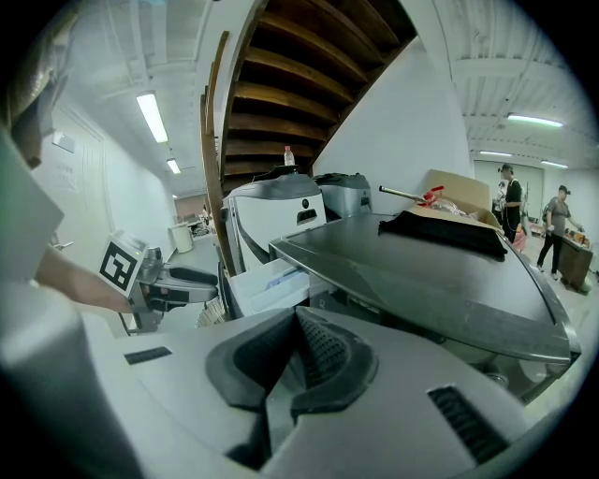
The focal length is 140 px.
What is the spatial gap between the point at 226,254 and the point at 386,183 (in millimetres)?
1915

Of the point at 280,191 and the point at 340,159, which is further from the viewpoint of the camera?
the point at 340,159

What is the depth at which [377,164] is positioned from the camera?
1251 millimetres

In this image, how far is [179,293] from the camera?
0.165 m

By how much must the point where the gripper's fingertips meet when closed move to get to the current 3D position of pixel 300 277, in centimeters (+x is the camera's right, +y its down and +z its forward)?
(1.1, 3.4, 19.6)

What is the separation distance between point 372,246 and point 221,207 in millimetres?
1579

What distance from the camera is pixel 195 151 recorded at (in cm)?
278.9

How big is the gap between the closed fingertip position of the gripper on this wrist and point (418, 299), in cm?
14.8

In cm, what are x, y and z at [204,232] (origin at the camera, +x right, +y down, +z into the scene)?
(-373.7, -20.4, 499.5)

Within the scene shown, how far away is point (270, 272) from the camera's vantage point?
33.3cm

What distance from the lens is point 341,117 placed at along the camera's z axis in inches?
49.96

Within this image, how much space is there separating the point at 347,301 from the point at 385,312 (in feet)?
0.172

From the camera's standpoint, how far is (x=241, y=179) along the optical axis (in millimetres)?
1637

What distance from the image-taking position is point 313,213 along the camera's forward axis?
789mm

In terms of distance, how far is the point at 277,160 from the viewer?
165.8cm

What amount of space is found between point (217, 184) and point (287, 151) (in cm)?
95.8

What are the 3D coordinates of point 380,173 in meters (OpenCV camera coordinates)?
(0.840, -0.662, 1.269)

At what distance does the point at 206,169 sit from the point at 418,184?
2112mm

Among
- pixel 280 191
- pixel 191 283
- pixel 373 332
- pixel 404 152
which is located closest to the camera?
pixel 373 332

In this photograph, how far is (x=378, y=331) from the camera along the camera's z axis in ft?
0.218

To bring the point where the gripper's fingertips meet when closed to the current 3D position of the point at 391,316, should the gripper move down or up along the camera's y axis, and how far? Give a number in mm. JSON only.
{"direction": "down", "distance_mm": 31}

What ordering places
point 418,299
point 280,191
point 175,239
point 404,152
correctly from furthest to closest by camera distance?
point 175,239 > point 404,152 > point 280,191 > point 418,299

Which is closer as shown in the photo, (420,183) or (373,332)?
(373,332)

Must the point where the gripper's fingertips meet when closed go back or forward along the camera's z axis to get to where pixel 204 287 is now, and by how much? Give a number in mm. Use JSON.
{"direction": "forward", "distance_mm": 87}

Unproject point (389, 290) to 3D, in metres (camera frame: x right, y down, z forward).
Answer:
(0.114, 0.066, 0.153)

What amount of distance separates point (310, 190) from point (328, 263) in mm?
611

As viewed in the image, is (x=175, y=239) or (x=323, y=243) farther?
(x=175, y=239)
